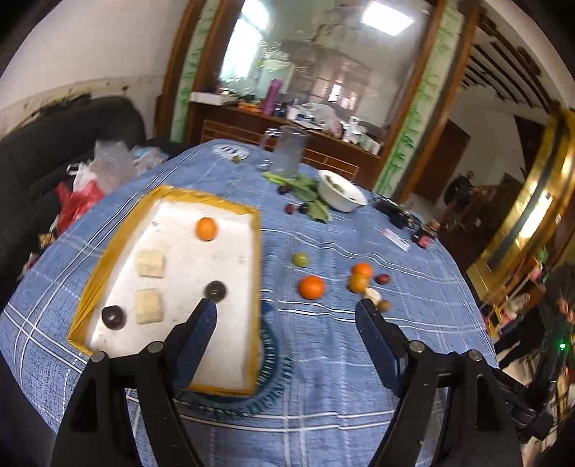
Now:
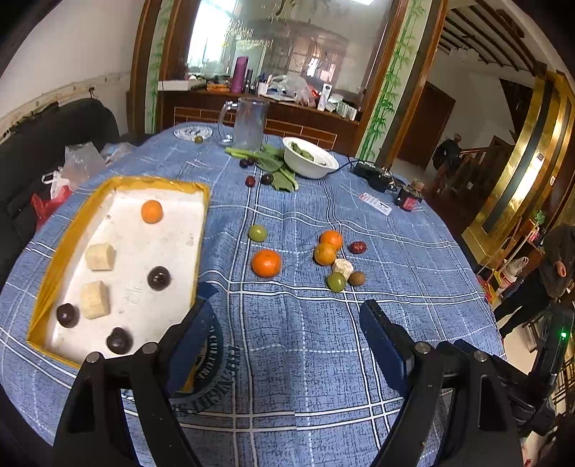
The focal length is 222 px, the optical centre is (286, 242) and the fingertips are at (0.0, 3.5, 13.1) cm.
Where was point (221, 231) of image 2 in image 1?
[270, 254]
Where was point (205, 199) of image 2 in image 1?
[256, 223]
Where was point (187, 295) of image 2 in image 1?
[242, 310]
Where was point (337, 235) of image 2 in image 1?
[368, 267]
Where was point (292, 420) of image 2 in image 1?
[336, 419]
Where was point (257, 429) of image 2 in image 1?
[306, 428]
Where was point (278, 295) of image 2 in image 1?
[321, 316]
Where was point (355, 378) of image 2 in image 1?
[381, 388]
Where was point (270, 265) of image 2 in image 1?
[316, 289]
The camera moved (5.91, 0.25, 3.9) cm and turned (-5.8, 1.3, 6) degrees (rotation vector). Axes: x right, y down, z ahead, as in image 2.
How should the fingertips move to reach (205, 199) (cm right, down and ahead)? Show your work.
Match in image 1: (256, 223)
Lens distortion: too large to triangulate
Depth by eye ≈ 31.4 cm
Right of the camera ≈ -12.2 cm
Down from the camera ≈ -6.4 cm
From the fingertips = (right, down, depth) − fingertips = (-12.2, -6.4, 31.4) − (0.0, 3.5, 13.1) = (-12.2, -9.9, 18.3) cm
Would closing now pinch that exact spot? no
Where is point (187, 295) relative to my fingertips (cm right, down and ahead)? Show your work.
Match in image 1: (242, 310)
Lens distortion: too large to triangulate
Depth by eye ≈ 22.6 cm
Right of the camera ≈ -11.2 cm
Down from the camera ≈ 6.0 cm
From the fingertips = (right, down, depth) − fingertips = (-11.2, 6.0, 22.6) − (0.0, 3.5, 13.1) = (-11.2, 2.5, 9.5) cm
Would closing now pinch that exact spot? no
